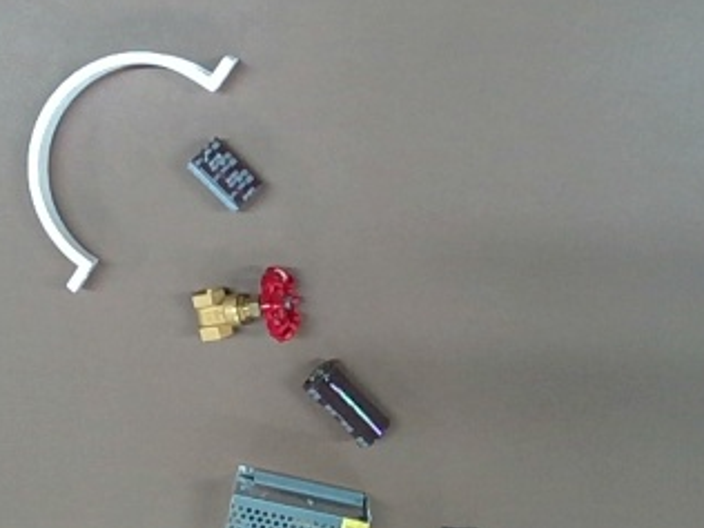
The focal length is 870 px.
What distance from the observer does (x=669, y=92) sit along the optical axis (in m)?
0.619

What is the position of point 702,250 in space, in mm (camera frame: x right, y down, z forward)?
(242, -10, 637)

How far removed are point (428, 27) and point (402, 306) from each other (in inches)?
7.71

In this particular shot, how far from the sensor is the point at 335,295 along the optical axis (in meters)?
0.629

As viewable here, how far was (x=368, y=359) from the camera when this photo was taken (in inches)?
25.11

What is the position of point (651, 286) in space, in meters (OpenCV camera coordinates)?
(0.208, 0.015, 0.639)

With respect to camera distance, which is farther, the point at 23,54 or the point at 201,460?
the point at 201,460

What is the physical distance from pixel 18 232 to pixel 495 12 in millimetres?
373

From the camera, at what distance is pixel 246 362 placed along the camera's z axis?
634 millimetres

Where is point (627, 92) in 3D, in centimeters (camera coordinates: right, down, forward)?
(18.6, -11.8, 61.7)

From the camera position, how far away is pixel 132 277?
2.034ft

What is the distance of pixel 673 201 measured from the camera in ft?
2.069

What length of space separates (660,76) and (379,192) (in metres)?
0.205

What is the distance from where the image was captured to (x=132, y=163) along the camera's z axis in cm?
60.7

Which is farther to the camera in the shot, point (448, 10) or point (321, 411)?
point (321, 411)

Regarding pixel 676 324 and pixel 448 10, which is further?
pixel 676 324

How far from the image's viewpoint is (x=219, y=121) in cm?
60.6

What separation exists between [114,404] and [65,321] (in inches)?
2.84

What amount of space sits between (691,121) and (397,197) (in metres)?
0.206

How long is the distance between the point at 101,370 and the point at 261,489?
0.482 feet

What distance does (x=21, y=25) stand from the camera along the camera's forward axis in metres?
0.589
